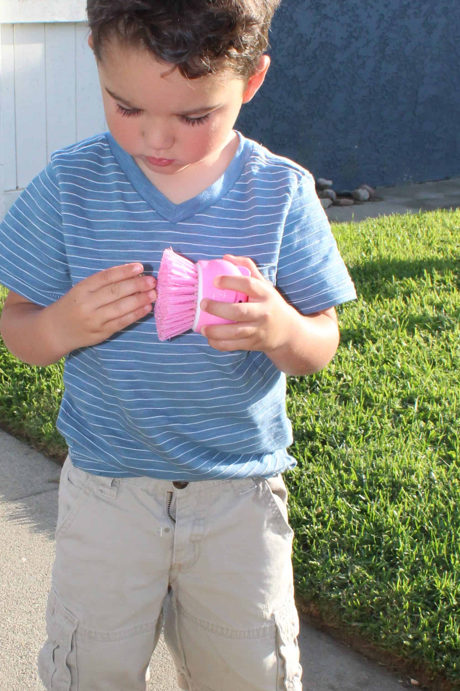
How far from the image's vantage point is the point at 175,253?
5.59 feet

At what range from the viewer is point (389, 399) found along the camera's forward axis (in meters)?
3.81

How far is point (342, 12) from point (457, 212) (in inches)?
57.8

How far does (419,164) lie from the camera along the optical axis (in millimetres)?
8173

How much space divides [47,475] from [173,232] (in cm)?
186

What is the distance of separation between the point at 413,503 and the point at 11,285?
1.57 meters

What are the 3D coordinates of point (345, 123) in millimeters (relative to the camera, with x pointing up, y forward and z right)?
(1362, 7542, 707)

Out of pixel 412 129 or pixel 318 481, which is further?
pixel 412 129

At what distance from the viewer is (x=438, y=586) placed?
8.88 feet

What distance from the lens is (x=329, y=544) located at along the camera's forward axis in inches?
116

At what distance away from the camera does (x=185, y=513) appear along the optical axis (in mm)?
1856

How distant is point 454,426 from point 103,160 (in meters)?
2.04

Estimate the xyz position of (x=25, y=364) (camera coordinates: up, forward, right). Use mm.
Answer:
(-62, 3945, -682)

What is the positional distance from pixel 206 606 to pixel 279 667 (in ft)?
0.51

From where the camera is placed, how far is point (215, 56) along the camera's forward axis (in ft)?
5.32

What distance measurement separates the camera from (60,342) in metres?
1.74

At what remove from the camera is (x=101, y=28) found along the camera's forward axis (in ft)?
5.36

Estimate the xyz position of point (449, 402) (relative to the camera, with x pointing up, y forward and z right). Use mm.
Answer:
(-179, 3784, 680)

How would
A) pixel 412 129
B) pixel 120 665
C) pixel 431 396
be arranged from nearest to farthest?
1. pixel 120 665
2. pixel 431 396
3. pixel 412 129

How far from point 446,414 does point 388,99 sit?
14.7 feet

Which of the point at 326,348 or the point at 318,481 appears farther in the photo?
the point at 318,481

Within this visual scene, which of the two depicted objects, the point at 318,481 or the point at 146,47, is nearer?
the point at 146,47

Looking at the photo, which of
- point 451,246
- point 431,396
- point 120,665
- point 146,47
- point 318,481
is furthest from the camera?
point 451,246
